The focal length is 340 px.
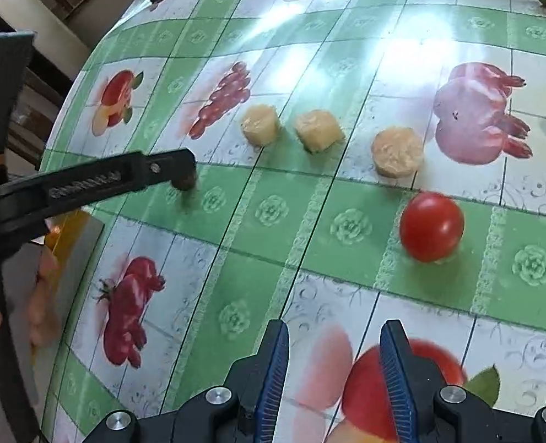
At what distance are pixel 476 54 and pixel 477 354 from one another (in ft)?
0.665

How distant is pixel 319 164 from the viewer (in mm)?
210

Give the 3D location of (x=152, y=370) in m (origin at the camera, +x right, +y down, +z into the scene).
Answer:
(-0.087, 0.100, 0.209)

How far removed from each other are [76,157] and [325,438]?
0.433m

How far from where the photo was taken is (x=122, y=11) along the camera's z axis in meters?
1.436

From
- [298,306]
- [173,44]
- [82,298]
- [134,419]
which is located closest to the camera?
[134,419]

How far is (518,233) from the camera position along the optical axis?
0.445ft

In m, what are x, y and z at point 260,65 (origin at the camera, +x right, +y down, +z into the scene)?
(-0.015, -0.144, 0.292)

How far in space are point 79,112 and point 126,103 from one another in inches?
4.58

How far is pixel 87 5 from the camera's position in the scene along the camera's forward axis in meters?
1.409

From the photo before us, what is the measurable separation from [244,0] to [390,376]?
0.418m

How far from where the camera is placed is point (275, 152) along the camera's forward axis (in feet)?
0.763

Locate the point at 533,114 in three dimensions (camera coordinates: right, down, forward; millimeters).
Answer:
(153, -69, 153)

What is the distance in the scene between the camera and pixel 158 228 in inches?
10.31

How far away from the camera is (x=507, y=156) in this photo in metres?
0.153

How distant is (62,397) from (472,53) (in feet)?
1.501

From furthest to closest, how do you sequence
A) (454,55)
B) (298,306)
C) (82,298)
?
1. (82,298)
2. (454,55)
3. (298,306)

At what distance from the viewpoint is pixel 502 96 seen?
169 mm

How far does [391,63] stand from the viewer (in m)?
0.221

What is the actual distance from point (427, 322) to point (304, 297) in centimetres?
6.6

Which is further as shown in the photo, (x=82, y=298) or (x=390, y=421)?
(x=82, y=298)

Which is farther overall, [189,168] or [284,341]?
[189,168]

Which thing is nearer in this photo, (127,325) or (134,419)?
(134,419)
